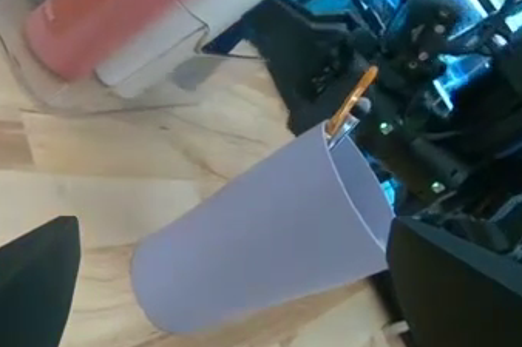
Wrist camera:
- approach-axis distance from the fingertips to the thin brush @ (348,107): 139 millimetres.
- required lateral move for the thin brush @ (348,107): Right.
